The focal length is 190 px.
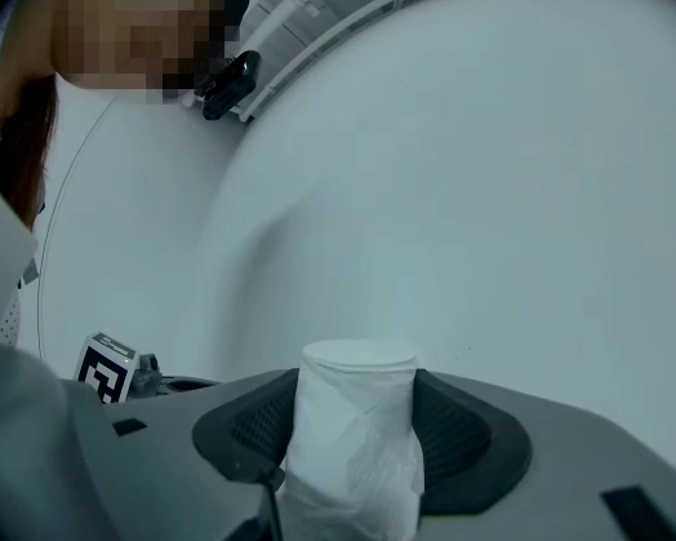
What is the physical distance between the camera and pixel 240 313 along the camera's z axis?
1.189 feet

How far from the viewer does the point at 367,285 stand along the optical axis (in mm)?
182

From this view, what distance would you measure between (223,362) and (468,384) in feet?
1.517

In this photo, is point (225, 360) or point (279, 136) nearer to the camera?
point (225, 360)

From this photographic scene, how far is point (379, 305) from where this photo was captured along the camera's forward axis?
16.8 cm

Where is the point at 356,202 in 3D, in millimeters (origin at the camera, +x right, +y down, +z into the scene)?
(21, -82, 224)

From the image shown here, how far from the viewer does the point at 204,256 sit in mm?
759

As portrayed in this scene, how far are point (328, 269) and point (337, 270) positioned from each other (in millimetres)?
15

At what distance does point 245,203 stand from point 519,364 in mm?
642

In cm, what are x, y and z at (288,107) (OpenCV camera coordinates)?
(-20.7, -64.1, 63.9)

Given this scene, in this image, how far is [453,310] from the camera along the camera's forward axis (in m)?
0.125

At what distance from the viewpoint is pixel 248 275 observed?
377 mm

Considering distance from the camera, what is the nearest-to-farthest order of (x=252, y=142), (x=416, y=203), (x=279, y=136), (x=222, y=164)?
(x=416, y=203)
(x=279, y=136)
(x=252, y=142)
(x=222, y=164)

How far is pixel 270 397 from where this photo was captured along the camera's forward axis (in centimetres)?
6.4

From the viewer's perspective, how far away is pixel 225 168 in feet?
3.811

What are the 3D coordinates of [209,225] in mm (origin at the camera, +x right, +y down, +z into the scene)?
(-642, -226, 880)

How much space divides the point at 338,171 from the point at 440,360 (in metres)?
0.267

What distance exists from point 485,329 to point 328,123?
43.7 centimetres

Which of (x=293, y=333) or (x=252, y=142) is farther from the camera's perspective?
(x=252, y=142)

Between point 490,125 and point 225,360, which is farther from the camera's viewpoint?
point 225,360

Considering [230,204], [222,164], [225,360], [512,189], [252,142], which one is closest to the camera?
[512,189]

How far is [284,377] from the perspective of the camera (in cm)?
8.0
